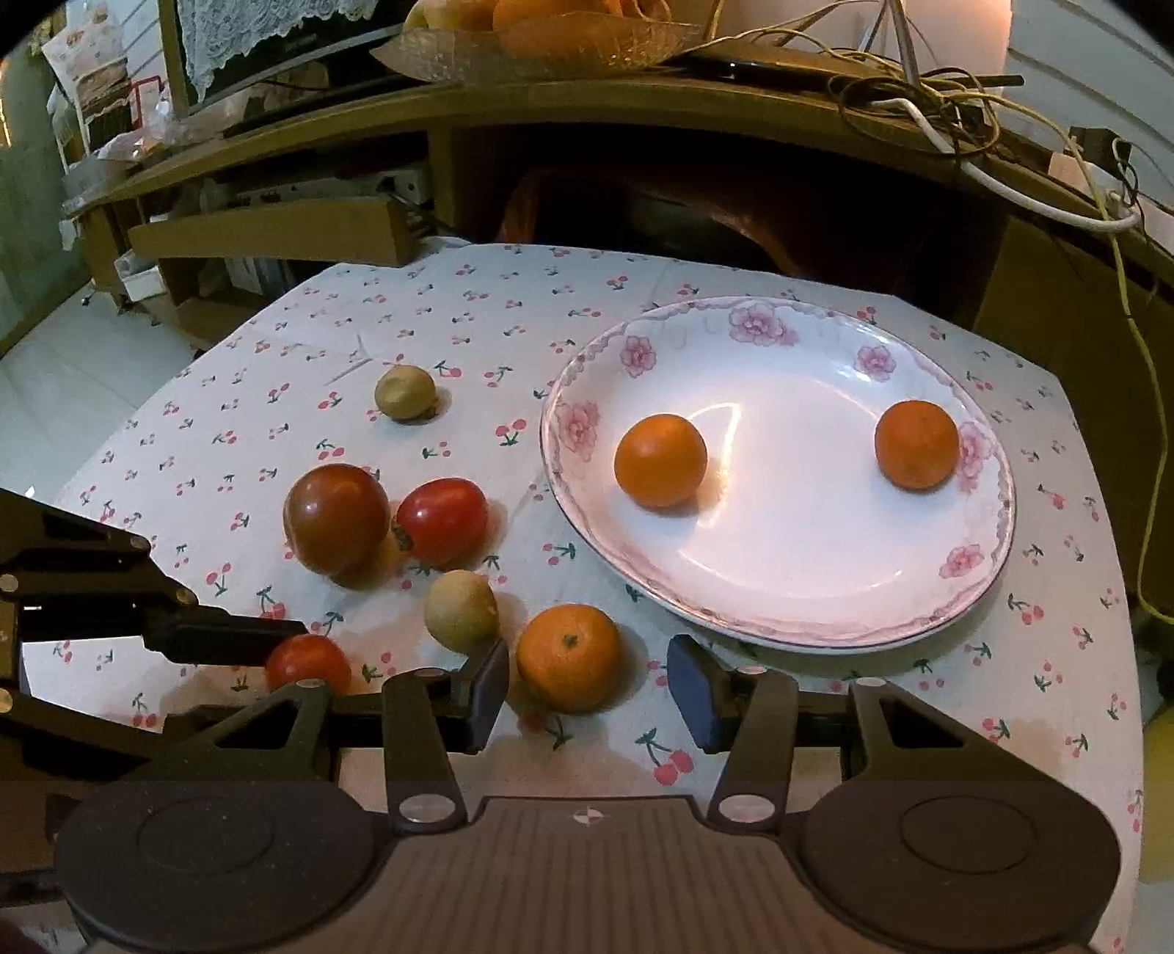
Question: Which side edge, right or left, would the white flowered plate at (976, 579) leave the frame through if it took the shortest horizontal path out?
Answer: Right.

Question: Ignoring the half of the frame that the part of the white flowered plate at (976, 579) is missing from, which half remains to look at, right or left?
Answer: Right.

